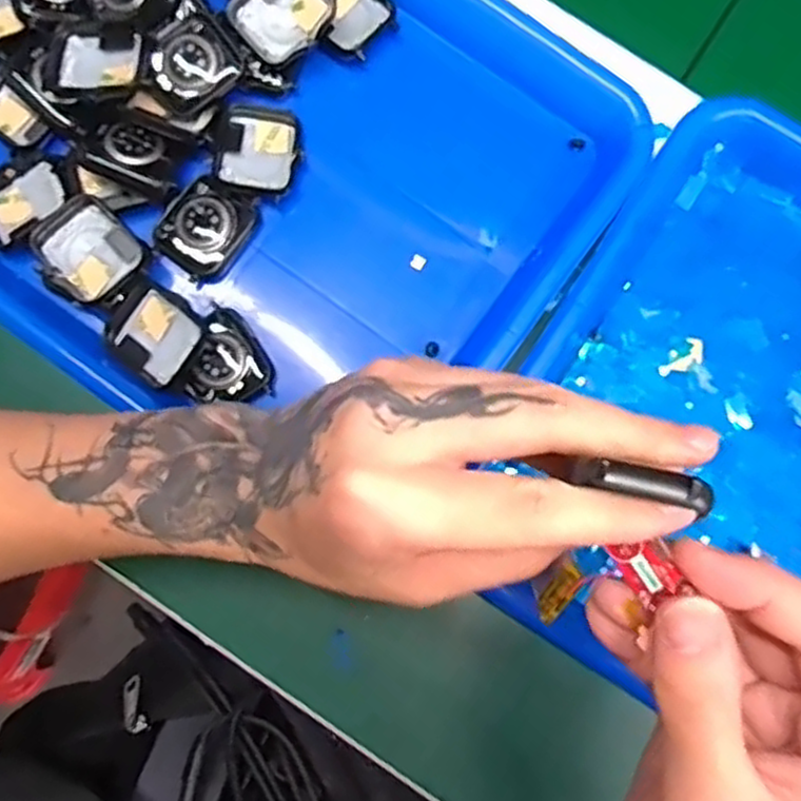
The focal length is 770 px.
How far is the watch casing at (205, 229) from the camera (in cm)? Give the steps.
Opposite edges: (243, 195), (184, 270)
Actual span ≈ 4.4 cm
Span in the image = √((243 − 184)² + (270 − 195)²) = 95 px
Distance from the camera = focal length × actual span ÷ span in the image = 770 × 4.4 ÷ 95 = 35.7 cm
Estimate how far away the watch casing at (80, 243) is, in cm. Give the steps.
Opposite edges: (46, 217), (117, 288)
Actual span ≈ 4.5 cm
Span in the image = √((117 − 46)² + (288 − 217)²) = 100 px
Distance from the camera = focal length × actual span ÷ span in the image = 770 × 4.5 ÷ 100 = 34.6 cm
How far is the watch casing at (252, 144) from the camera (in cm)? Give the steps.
Opposite edges: (257, 107), (257, 193)
Actual span ≈ 4.0 cm
Span in the image = 193 − 107 = 86 px
Distance from the camera = focal length × actual span ÷ span in the image = 770 × 4.0 ÷ 86 = 35.8 cm
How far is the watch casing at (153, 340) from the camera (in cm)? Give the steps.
Opposite edges: (117, 306), (188, 361)
Actual span ≈ 4.0 cm
Span in the image = √((188 − 117)² + (361 − 306)²) = 90 px
Distance from the camera = focal length × actual span ÷ span in the image = 770 × 4.0 ÷ 90 = 34.2 cm
